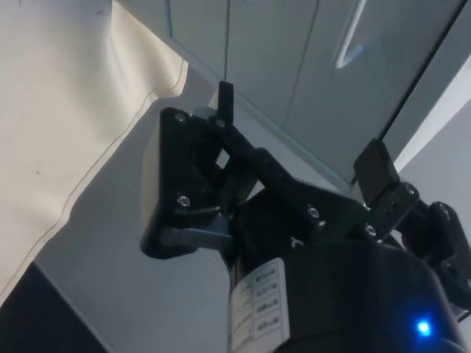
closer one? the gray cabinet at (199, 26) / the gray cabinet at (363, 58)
the gray cabinet at (363, 58)
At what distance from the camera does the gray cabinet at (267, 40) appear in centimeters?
approx. 34.0 centimetres
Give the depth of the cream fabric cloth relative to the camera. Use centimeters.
approx. 51.4 centimetres
